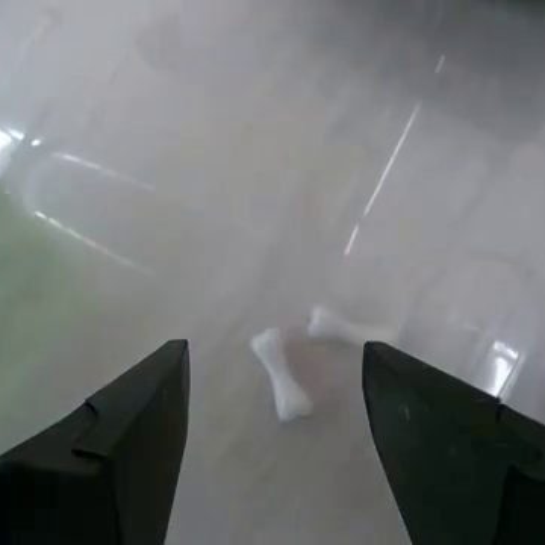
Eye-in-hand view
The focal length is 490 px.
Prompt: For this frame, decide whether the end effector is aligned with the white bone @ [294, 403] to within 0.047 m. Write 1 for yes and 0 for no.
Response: 1

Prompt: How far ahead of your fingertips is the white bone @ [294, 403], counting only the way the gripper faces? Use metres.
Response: 0.017 m.

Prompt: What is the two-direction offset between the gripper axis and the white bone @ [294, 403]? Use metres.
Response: 0.007 m to the right and 0.023 m down.

